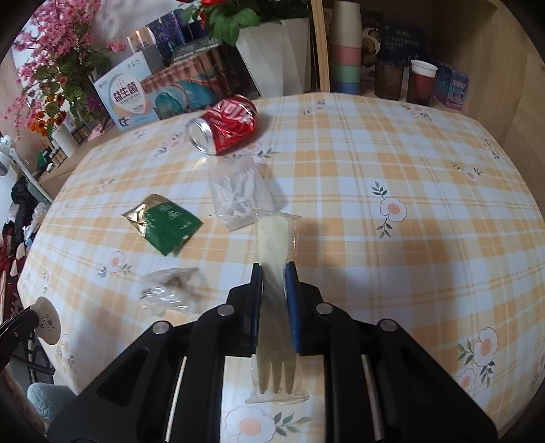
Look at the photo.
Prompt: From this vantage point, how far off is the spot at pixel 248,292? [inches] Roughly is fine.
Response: 4

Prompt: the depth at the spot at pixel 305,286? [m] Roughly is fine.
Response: 0.10

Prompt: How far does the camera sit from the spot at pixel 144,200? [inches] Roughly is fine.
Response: 10

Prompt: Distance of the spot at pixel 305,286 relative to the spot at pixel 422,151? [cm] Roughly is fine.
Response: 27

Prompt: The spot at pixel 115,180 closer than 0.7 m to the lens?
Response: Yes.

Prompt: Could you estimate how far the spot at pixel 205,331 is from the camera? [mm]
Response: 65

